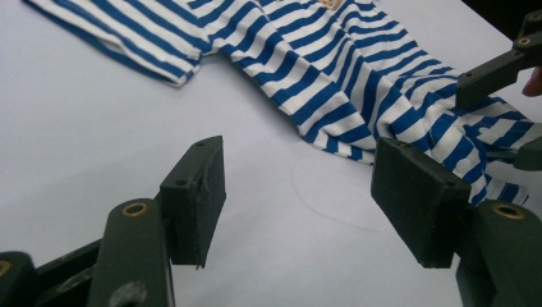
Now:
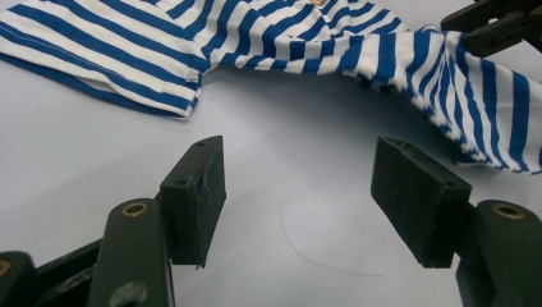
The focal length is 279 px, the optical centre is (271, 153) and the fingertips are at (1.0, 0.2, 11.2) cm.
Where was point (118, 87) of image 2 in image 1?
[128, 50]
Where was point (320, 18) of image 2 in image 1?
[330, 19]
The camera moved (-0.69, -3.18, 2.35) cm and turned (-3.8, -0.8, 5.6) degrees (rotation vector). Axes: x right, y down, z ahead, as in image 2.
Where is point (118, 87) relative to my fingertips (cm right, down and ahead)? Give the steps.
Same point in image 1: (128, 50)
Lens distortion: small
Without the rotation = (128, 50) rotated by (3.8, 0.8, -5.6) degrees = (119, 44)
Parallax in y = 44 - 87 = -43 px
Pixels from centre = 44 - 153 = -109 px
Depth = (focal length * move down - pixels from centre * move ahead) / parallax = (279 * (-3.18) - (-109) * 2.35) / (-43) = (-887.22 - (-256.15)) / (-43) = -631.07 / (-43) = 14.7 cm
Right of the camera = (x - centre x) * depth / focal length = (118 - 271) * 14.7 / 279 = -8.1 cm
Down from the camera = (y - centre y) * depth / focal length = (87 - 153) * 14.7 / 279 = -3.5 cm
From the fingertips = (right, down, depth) - fingertips = (-8.1, -3.5, 14.7) - (1.0, 0.2, 11.2) = (-9.1, -3.7, 3.5) cm
Would the fingertips close on that exact spot? no
